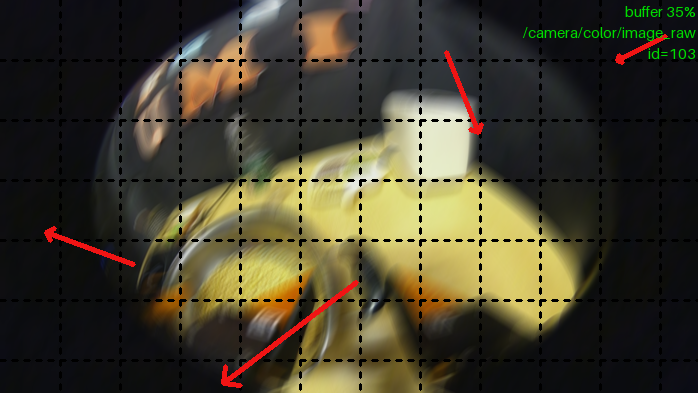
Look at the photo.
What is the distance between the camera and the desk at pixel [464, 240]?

17.8 centimetres.

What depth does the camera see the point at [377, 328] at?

12.3 centimetres.

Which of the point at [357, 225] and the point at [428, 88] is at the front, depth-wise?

The point at [357, 225].

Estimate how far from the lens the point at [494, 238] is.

16.2 centimetres.

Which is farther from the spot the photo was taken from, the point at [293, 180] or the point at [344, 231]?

The point at [293, 180].

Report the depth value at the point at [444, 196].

25.0 centimetres.

